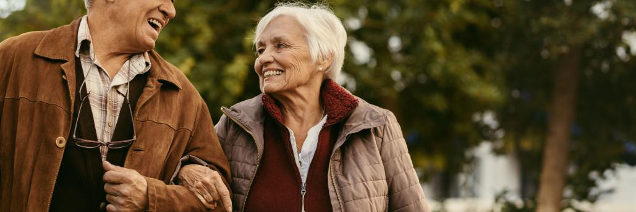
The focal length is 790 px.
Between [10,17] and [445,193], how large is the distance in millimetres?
9751

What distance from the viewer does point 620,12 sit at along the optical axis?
669 centimetres

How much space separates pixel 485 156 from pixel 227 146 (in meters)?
16.9

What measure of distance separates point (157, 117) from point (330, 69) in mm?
910

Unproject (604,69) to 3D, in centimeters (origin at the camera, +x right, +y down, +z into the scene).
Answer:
(278, -35, 772)

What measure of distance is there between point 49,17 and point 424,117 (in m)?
3.93

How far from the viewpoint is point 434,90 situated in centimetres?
797

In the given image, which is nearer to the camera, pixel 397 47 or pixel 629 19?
pixel 629 19

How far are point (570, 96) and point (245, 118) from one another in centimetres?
519

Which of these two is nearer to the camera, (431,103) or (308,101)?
(308,101)

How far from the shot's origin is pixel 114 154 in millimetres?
2567

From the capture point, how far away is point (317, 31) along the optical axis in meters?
3.17

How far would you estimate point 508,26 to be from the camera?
7746 mm

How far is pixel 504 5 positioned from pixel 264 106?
5.05 m

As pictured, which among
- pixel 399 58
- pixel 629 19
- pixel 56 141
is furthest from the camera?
pixel 399 58

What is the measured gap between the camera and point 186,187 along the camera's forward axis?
2643 millimetres

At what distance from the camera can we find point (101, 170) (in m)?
2.54

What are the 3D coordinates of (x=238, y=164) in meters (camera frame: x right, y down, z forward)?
(-0.30, 0.22, 3.00)

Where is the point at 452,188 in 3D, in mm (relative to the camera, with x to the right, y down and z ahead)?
(3317, 2048, 19633)

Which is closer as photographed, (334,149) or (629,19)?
(334,149)

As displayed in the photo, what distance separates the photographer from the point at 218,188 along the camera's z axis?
272 centimetres

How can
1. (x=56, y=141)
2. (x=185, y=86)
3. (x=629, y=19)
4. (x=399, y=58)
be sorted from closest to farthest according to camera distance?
(x=56, y=141), (x=185, y=86), (x=629, y=19), (x=399, y=58)

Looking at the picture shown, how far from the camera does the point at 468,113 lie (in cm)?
836
